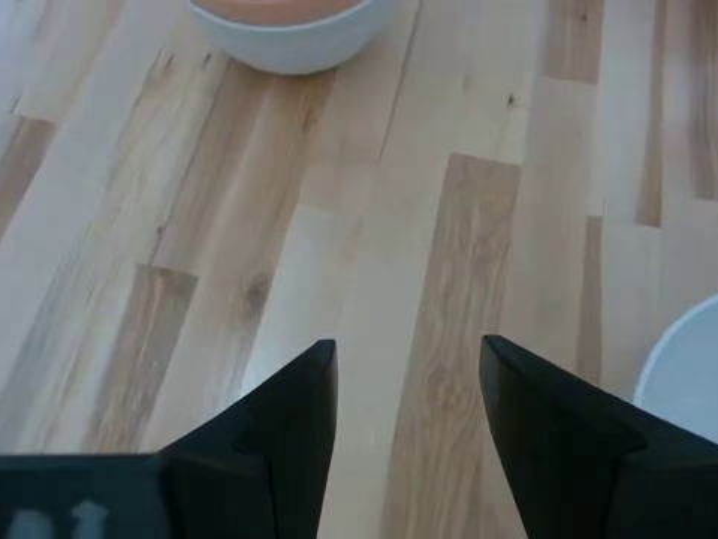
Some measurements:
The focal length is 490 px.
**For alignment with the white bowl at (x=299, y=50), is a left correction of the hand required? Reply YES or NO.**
YES

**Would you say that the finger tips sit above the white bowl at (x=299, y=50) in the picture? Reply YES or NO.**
NO.

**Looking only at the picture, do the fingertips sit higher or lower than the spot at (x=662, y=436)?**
The fingertips are higher in the picture.

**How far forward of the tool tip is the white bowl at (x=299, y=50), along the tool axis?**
I'd say 0.214 m.

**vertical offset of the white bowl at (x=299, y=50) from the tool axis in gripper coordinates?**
Go 0.082 m up.

